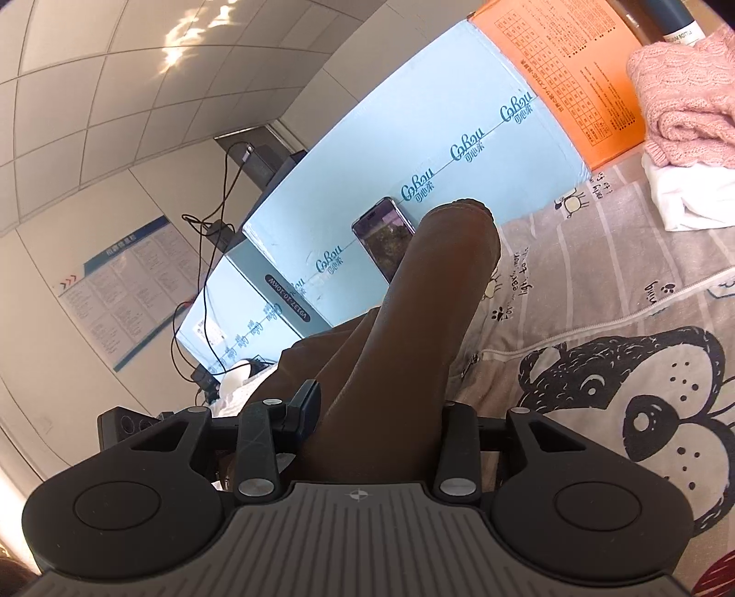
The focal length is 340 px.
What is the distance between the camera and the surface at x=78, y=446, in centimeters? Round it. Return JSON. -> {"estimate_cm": 146}
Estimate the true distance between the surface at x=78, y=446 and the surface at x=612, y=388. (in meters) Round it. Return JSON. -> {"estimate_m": 2.41}
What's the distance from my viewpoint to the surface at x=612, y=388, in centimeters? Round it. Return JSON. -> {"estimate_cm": 15}
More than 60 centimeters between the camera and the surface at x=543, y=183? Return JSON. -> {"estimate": false}
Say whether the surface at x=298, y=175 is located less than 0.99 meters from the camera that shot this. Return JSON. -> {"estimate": true}
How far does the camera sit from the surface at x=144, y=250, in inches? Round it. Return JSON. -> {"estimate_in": 92}
